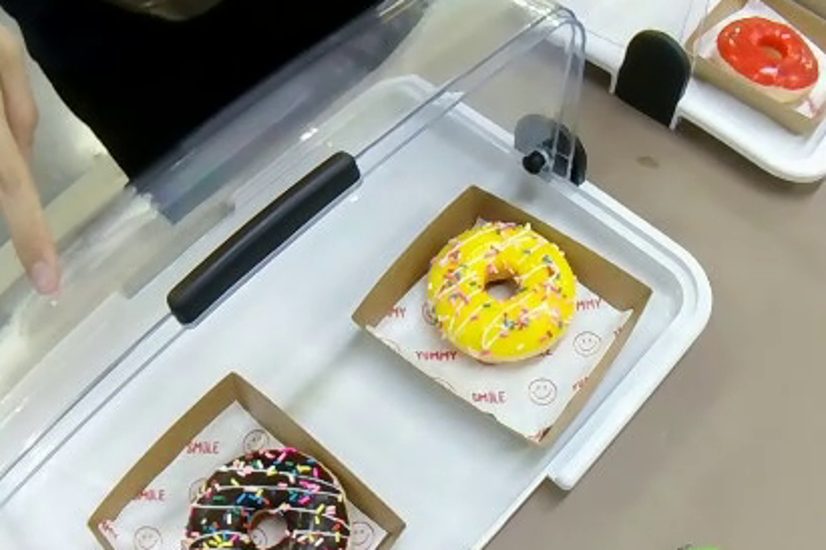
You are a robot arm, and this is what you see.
Prompt: If only the right half of the picture were blacked out, would the sprinkled chocolate donut at <288, 486> be mostly blacked out too?
Response: no

Prompt: Starting at the middle of the photo, does the path to the sprinkled chocolate donut at <288, 486> head away from or towards the left border?
Response: towards

